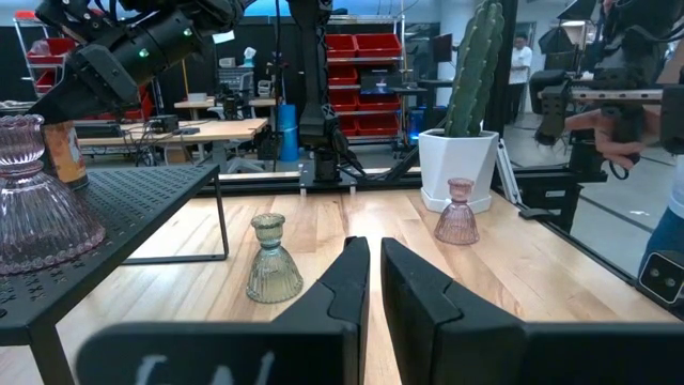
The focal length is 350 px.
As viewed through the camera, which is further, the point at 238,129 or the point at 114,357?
the point at 238,129

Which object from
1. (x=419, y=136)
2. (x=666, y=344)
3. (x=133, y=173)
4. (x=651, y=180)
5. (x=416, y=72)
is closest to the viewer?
(x=666, y=344)

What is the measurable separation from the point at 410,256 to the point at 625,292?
1.482 ft

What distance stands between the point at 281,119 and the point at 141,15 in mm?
4240

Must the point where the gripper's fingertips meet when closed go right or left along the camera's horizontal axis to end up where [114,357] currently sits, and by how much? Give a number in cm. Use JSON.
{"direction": "left", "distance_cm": 3.3}

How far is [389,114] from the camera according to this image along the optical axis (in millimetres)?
4774

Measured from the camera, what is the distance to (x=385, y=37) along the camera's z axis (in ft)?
14.268

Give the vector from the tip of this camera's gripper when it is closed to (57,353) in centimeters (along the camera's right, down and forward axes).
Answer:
(-16.4, 6.5, 7.4)

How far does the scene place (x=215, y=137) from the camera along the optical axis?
2.042 metres

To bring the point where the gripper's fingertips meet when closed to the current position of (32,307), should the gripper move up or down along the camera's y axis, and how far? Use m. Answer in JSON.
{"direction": "down", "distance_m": 0.039}

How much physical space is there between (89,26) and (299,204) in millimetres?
435

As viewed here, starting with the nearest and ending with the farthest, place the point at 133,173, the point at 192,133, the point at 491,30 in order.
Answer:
1. the point at 133,173
2. the point at 491,30
3. the point at 192,133

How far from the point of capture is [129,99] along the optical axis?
0.339 metres

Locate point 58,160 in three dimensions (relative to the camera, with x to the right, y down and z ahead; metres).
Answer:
(-0.296, -0.036, 0.354)

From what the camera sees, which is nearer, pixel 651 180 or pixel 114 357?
pixel 114 357

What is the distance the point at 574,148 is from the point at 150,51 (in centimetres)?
87.5

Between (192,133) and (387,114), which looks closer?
(192,133)

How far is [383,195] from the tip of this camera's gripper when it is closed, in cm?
64.1

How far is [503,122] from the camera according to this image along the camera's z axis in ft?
2.323

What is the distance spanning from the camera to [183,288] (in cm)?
43.4

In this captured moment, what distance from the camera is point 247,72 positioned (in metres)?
4.353

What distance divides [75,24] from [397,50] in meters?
4.472

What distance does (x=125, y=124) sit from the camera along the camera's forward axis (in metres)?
2.285

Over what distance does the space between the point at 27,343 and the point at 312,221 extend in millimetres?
464

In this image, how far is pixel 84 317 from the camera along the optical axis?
15.13 inches

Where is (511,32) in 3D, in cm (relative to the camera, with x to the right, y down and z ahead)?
(31.0, -30.4, 63.9)

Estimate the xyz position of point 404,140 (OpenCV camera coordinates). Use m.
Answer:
(0.804, -0.744, 4.670)
